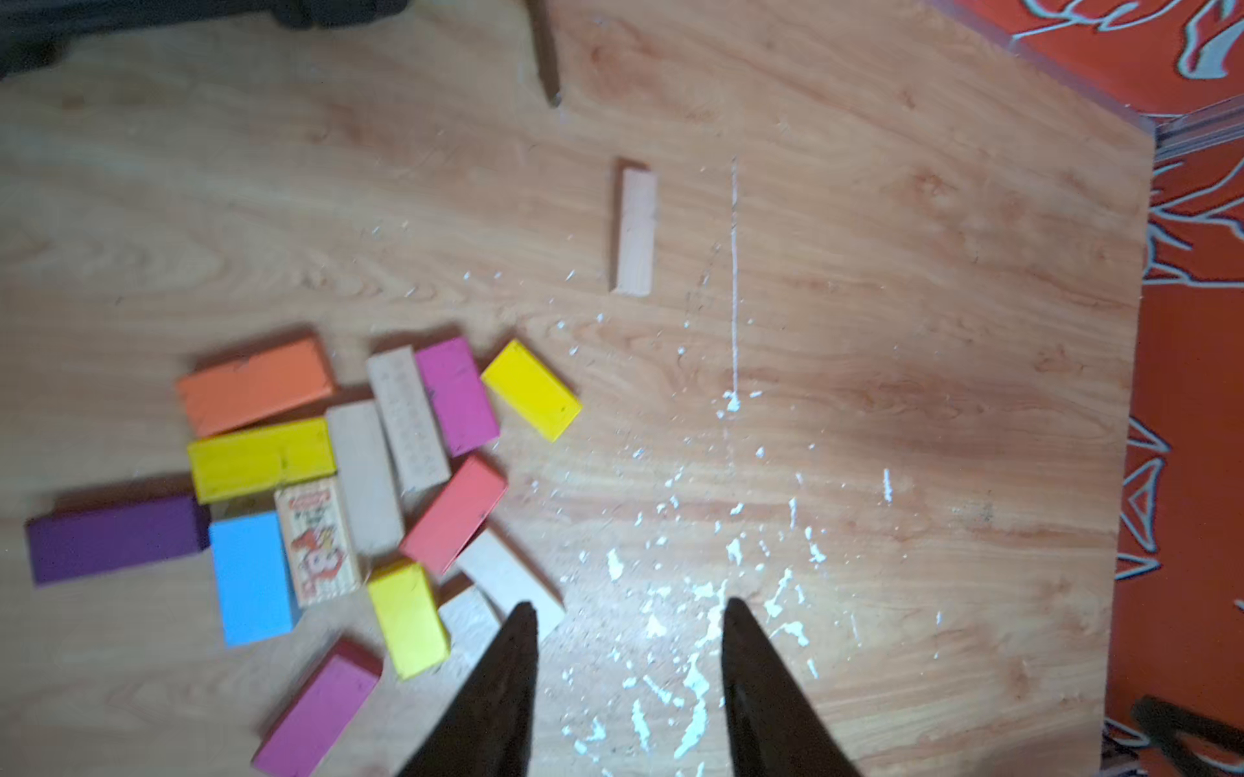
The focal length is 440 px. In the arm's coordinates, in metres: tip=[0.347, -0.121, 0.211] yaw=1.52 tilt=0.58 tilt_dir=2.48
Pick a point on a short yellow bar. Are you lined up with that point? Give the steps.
Short yellow bar: at (533, 391)
Going straight down, the gripper lands at: (520, 459)
Offset right in the picture ≈ 0.007 m
Offset up in the picture ≈ 0.041 m
Picture right, in the arm's axes = (cos(yaw), sin(yaw)) = (cos(1.52), sin(1.52)) = (0.051, 0.999)
Picture up, in the arm's axes = (-sin(yaw), cos(yaw)) = (-0.999, 0.051)
Move = offset right × picture right + offset up × picture up = 0.007 × (0.051, 0.999) + 0.041 × (-0.999, 0.051) = (-0.041, 0.009) m
New position = tip + move = (0.347, -0.121) + (-0.041, 0.009) = (0.306, -0.112) m
Length of the move = √((-0.041)² + 0.009²) = 0.042 m
Lined up (within 0.02 m)? 0.042 ≥ 0.02, so no
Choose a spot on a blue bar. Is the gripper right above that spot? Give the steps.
Blue bar: at (252, 578)
Going straight down, the gripper lands at: (520, 459)
Offset right in the picture ≈ -0.136 m
Offset up in the picture ≈ -0.047 m
Picture right, in the arm's axes = (cos(yaw), sin(yaw)) = (cos(1.52), sin(1.52)) = (0.051, 0.999)
Picture up, in the arm's axes = (-sin(yaw), cos(yaw)) = (-0.999, 0.051)
Move = offset right × picture right + offset up × picture up = -0.136 × (0.051, 0.999) + (-0.047) × (-0.999, 0.051) = (0.040, -0.138) m
New position = tip + move = (0.347, -0.121) + (0.040, -0.138) = (0.387, -0.259) m
Length of the move = √(0.040² + (-0.138)²) = 0.144 m
Lined up (within 0.02 m)? 0.144 ≥ 0.02, so no
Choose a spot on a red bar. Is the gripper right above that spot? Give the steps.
Red bar: at (454, 515)
Going straight down, the gripper lands at: (520, 459)
Offset right in the picture ≈ -0.040 m
Offset up in the picture ≈ -0.026 m
Picture right, in the arm's axes = (cos(yaw), sin(yaw)) = (cos(1.52), sin(1.52)) = (0.051, 0.999)
Picture up, in the arm's axes = (-sin(yaw), cos(yaw)) = (-0.999, 0.051)
Move = offset right × picture right + offset up × picture up = -0.040 × (0.051, 0.999) + (-0.026) × (-0.999, 0.051) = (0.024, -0.041) m
New position = tip + move = (0.347, -0.121) + (0.024, -0.041) = (0.371, -0.162) m
Length of the move = √(0.024² + (-0.041)²) = 0.048 m
Lined up (within 0.02 m)? 0.048 ≥ 0.02, so no
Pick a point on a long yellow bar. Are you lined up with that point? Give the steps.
Long yellow bar: at (262, 458)
Going straight down, the gripper lands at: (520, 459)
Offset right in the picture ≈ -0.132 m
Offset up in the picture ≈ 0.010 m
Picture right, in the arm's axes = (cos(yaw), sin(yaw)) = (cos(1.52), sin(1.52)) = (0.051, 0.999)
Picture up, in the arm's axes = (-sin(yaw), cos(yaw)) = (-0.999, 0.051)
Move = offset right × picture right + offset up × picture up = -0.132 × (0.051, 0.999) + 0.010 × (-0.999, 0.051) = (-0.017, -0.131) m
New position = tip + move = (0.347, -0.121) + (-0.017, -0.131) = (0.330, -0.252) m
Length of the move = √((-0.017)² + (-0.131)²) = 0.132 m
Lined up (within 0.02 m)? 0.132 ≥ 0.02, so no
